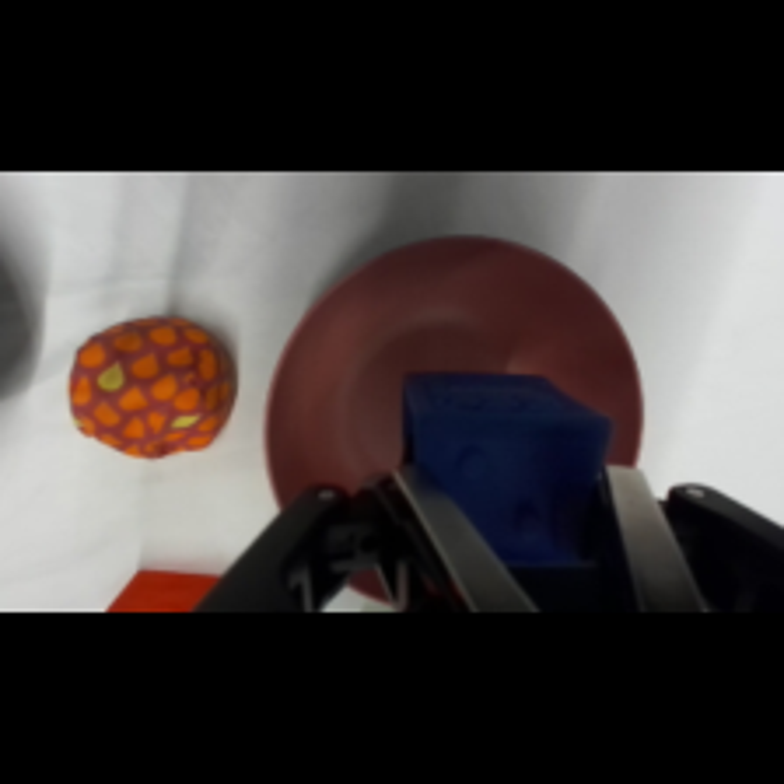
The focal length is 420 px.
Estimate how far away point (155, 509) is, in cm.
23.9
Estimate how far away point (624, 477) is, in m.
0.108
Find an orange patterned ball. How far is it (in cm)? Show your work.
Pixel: (152, 386)
Opposite edges: (152, 320), (152, 456)
Size in pixels = 456 − 320 = 136 px
Physical size ≈ 6.3 cm
Distance from the camera = focal length × physical size ÷ size in pixels = 420 × 6.3 ÷ 136 = 19.5 cm
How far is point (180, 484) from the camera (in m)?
0.238
